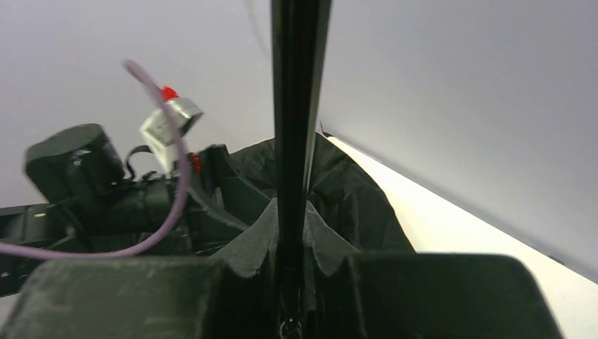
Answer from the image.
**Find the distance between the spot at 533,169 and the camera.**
43.2 centimetres

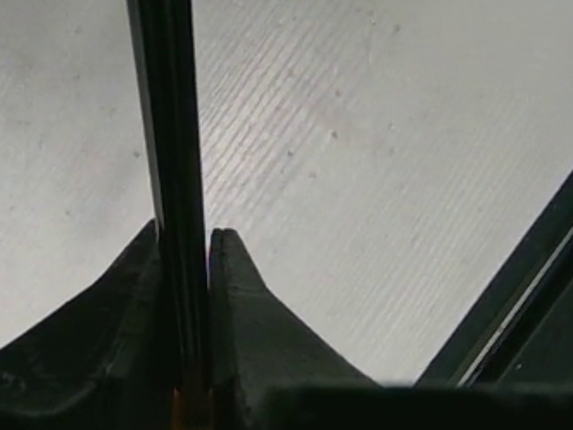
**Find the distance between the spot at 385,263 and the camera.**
34.6 centimetres

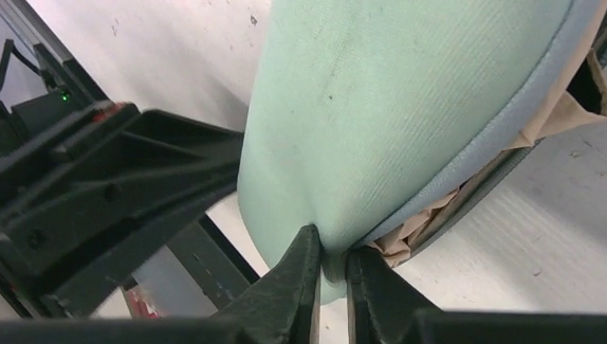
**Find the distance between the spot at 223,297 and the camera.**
48.8 centimetres

